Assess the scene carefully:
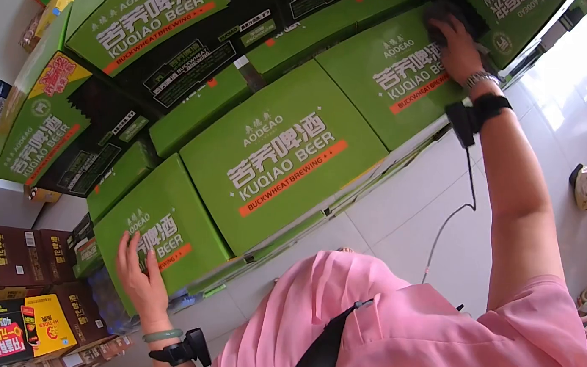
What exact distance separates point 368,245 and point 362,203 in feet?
0.84

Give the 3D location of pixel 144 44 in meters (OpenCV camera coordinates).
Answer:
(-0.213, -0.195, 0.285)

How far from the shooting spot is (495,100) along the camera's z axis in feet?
0.90

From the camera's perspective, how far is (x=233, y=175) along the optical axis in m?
0.40

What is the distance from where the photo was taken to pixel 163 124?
0.43 m

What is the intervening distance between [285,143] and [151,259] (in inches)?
11.64

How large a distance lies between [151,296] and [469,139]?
547 mm

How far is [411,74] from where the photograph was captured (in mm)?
381

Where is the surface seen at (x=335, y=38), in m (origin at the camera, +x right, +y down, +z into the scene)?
(0.074, -0.269, 0.425)

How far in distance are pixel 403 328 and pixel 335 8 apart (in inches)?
20.68

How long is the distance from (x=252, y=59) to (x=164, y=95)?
6.61 inches

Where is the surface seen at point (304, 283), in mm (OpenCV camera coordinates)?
(16, 150, 372)

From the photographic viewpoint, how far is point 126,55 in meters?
0.28

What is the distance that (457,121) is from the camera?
1.075 feet

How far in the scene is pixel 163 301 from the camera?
0.36m

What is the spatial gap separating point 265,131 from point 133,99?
0.766 ft

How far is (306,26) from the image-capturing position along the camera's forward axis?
16.61 inches

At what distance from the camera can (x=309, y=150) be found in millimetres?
381
